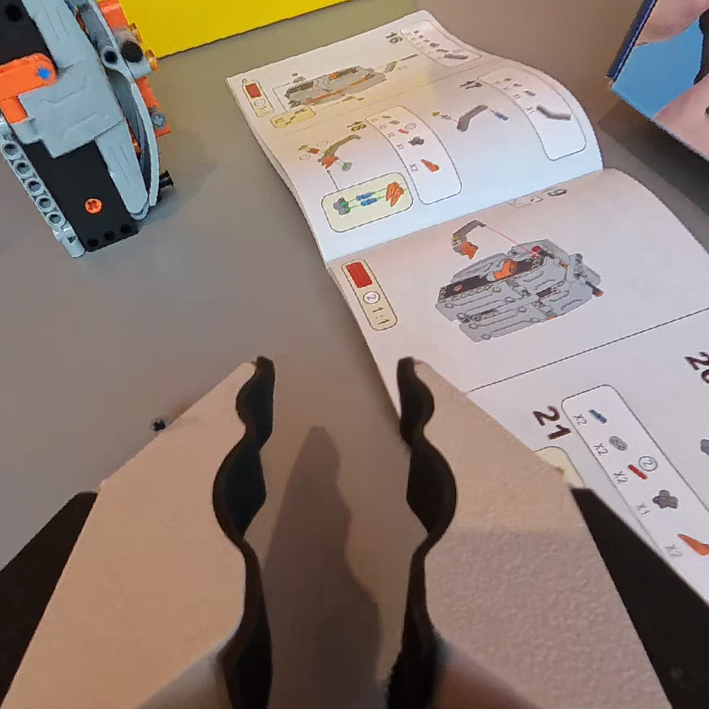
Is the spot at pixel 542,278 out past 100 millimetres from the camera? True or false?
=> True.
Could you figure out which of the spot at pixel 61,376 and the spot at pixel 423,106 is farther away?
=> spot at pixel 423,106
Do you think the spot at pixel 658,493 or the spot at pixel 367,305 is closer to the camera?
=> spot at pixel 658,493
Depth estimate for the spot at pixel 453,74, please. In mm, please. Number only.
=> 316
How much distance separates the camera from the spot at pixel 557,421? In mm, please. Number only.
=> 190
Based on this photo, what's the distance between the spot at pixel 453,74 and the spot at pixel 542,278? In mm, please. Number only.
=> 145
